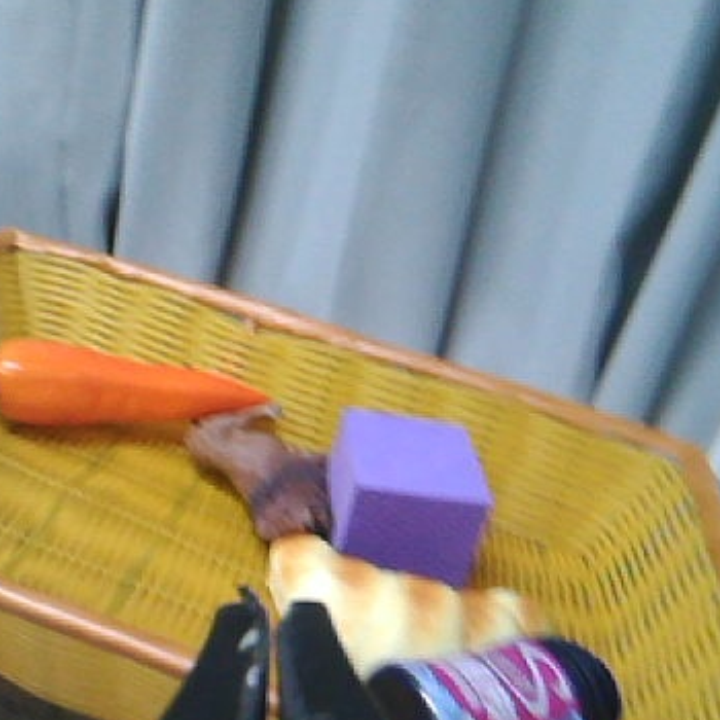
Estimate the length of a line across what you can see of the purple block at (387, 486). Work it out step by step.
True size ≈ 7.3 cm
Edge pixels: (329, 471), (488, 514)
Size in pixels = √((488 - 329)² + (514 - 471)²) = 165 px
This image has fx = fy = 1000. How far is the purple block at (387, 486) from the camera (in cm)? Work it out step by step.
Depth = focal length × true size / size in pixels = 1000 × 7.3 / 165 = 44.2 cm
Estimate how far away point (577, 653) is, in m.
0.353
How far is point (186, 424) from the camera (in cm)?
53.2
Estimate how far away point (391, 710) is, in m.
0.327
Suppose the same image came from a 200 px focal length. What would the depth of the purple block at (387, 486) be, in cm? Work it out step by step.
Depth = focal length × true size / size in pixels = 200 × 7.3 / 165 = 8.8 cm
